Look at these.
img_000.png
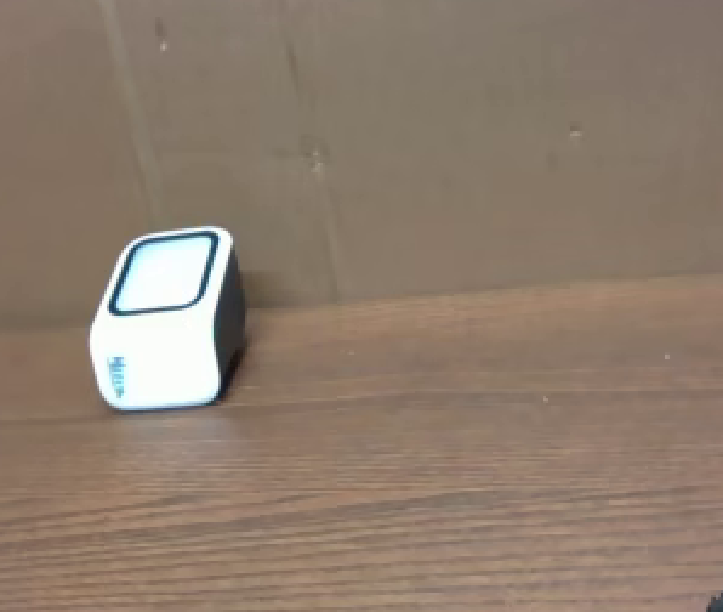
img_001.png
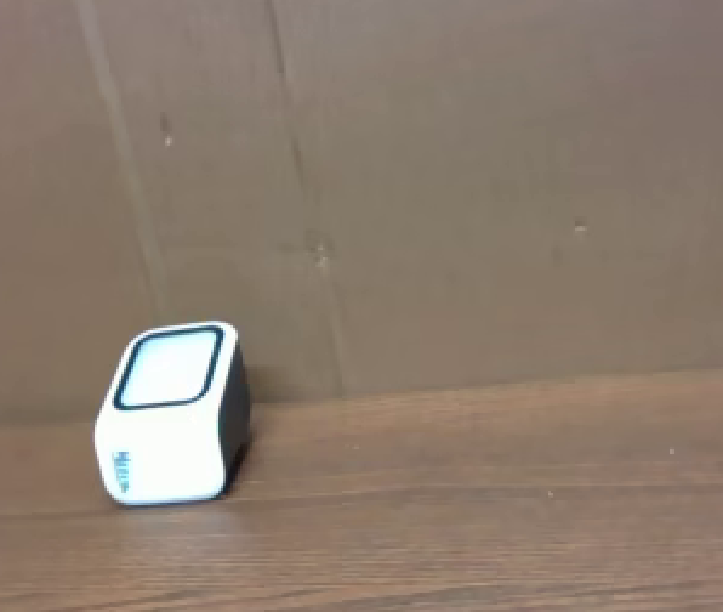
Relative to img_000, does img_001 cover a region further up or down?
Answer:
up
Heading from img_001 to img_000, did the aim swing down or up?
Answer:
down
